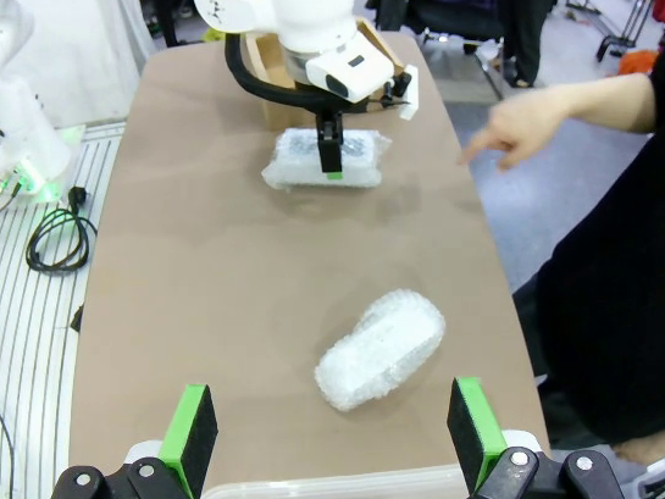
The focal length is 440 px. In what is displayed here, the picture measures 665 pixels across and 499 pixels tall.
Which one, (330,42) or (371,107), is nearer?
(330,42)

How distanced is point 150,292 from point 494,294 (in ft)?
1.543

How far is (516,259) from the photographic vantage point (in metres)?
1.699

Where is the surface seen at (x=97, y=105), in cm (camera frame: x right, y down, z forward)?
(-114.0, -71.1, 188.3)

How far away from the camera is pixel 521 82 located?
2.292 meters

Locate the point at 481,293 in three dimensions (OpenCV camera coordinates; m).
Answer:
(0.203, 0.059, 0.581)

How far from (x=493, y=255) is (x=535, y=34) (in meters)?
2.019

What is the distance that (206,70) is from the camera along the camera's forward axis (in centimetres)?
84.4

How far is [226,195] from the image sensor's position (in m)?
0.664

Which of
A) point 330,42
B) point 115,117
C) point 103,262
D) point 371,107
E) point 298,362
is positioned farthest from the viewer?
point 115,117

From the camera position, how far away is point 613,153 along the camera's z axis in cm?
209.5

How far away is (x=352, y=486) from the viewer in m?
0.382

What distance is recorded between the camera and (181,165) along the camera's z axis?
27.49 inches

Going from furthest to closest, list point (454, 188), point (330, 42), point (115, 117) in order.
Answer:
point (115, 117), point (454, 188), point (330, 42)

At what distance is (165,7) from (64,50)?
1.937ft

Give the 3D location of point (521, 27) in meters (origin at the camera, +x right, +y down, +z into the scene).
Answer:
(1.001, -1.183, 2.012)

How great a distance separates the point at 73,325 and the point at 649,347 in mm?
868

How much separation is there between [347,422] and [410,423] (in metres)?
0.074

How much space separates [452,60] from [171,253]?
2320mm

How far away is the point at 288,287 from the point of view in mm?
582

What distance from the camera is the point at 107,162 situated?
2.877 ft

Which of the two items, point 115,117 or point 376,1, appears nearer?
point 115,117

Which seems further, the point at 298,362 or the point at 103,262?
the point at 103,262
